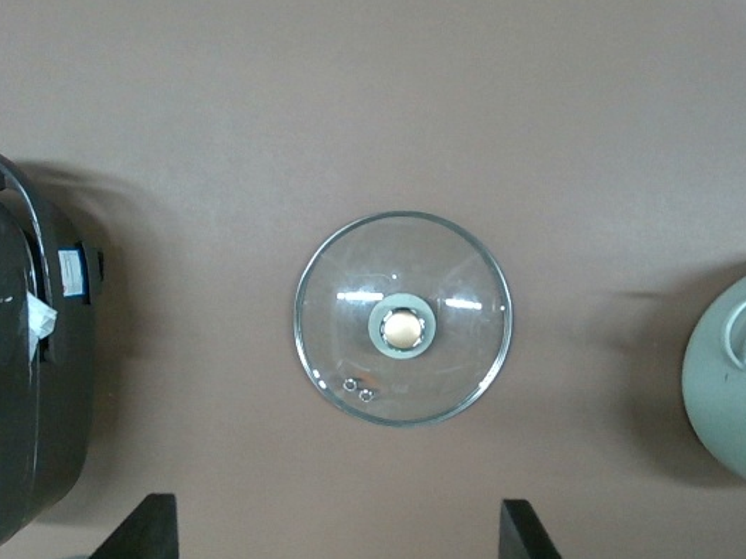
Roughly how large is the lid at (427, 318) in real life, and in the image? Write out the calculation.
Actual size ~ 24.2 cm
Opposite edges: (293, 318), (511, 318)
Size in pixels = 511 - 293 = 218 px
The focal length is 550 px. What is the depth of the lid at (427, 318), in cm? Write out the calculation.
Distance = focal length * actual size / size in pixels = 550 * 24.2 / 218 = 61.1 cm
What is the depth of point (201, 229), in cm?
60.5
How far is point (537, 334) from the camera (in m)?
0.612
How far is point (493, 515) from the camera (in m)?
0.637
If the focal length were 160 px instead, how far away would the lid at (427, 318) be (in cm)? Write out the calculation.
Distance = focal length * actual size / size in pixels = 160 * 24.2 / 218 = 17.8 cm
